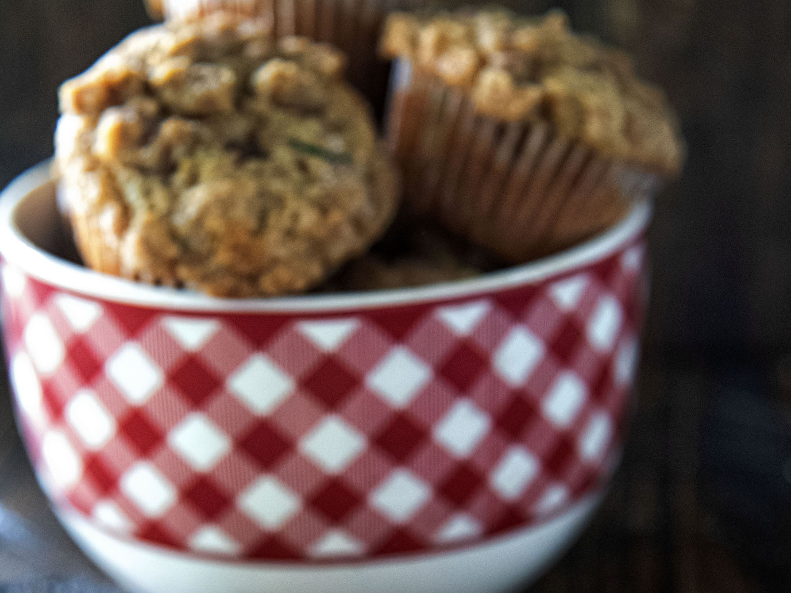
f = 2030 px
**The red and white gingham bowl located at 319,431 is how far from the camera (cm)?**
In this image, the depth of the red and white gingham bowl located at 319,431 is roughly 45.1 centimeters.

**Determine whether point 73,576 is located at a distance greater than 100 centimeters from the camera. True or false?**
False

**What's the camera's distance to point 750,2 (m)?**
In camera coordinates, point 750,2 has a depth of 0.610 meters.

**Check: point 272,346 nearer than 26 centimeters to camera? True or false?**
False

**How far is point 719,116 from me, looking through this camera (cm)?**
The distance between the lens and point 719,116 is 63.1 centimeters.

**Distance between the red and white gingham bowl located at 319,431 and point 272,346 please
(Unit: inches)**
Between the red and white gingham bowl located at 319,431 and point 272,346, the distance is 0.9 inches.

